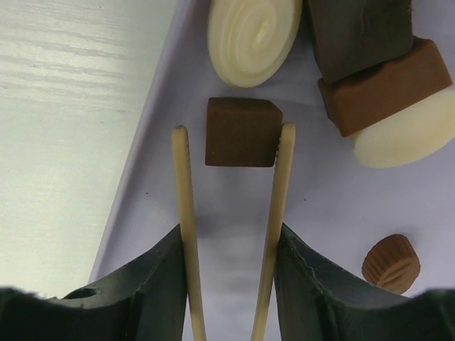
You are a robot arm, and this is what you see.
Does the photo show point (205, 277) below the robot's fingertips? yes
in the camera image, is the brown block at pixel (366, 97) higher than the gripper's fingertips yes
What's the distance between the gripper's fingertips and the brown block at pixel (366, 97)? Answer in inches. 3.0
